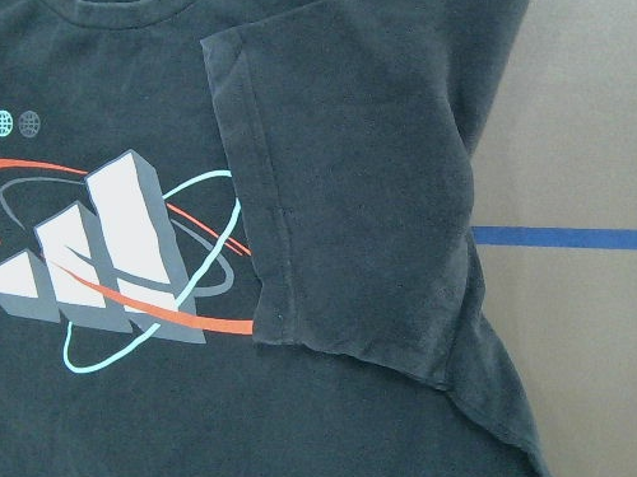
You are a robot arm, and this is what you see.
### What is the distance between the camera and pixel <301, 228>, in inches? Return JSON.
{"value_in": 13.1}

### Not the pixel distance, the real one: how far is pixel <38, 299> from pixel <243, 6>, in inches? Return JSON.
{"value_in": 9.0}

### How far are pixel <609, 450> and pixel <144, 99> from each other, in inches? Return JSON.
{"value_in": 12.9}

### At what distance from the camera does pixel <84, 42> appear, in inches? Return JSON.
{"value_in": 15.1}

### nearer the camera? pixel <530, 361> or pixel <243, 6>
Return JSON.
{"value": "pixel <530, 361>"}

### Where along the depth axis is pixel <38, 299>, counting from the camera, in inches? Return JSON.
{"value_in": 15.5}

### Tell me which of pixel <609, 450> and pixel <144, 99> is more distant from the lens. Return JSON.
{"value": "pixel <144, 99>"}

